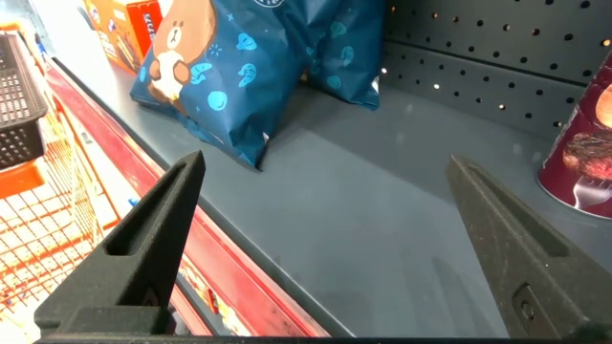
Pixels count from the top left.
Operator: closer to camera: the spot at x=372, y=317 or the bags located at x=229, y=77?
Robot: spot at x=372, y=317
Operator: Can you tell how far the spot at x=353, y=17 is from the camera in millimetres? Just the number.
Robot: 342
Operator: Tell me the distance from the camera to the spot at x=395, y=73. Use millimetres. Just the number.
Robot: 428
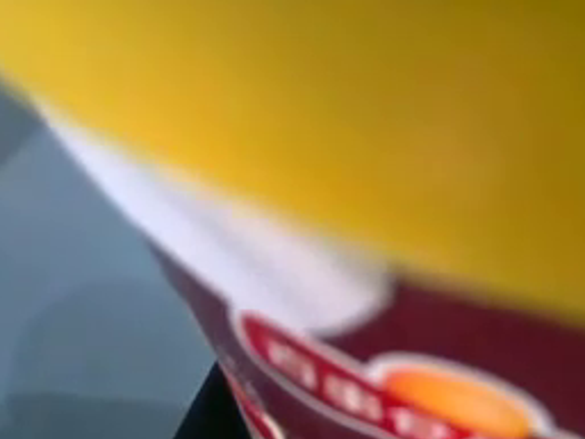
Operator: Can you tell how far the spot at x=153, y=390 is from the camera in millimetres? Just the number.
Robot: 284
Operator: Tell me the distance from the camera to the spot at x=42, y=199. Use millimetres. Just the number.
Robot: 338
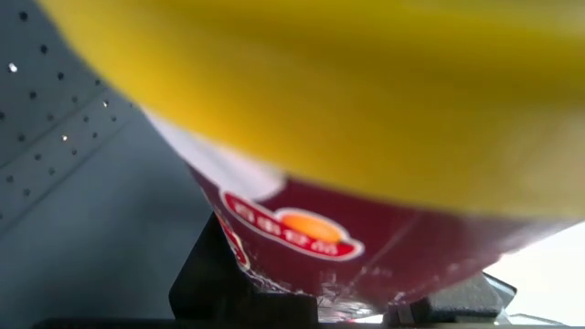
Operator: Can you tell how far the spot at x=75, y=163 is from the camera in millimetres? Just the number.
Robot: 273
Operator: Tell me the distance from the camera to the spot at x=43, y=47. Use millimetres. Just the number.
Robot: 206
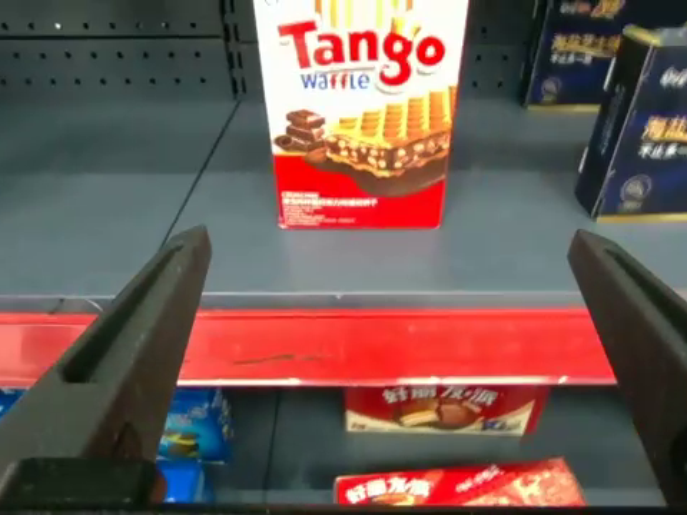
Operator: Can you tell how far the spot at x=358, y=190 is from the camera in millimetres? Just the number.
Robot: 295
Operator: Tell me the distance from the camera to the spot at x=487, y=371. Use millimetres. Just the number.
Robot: 254
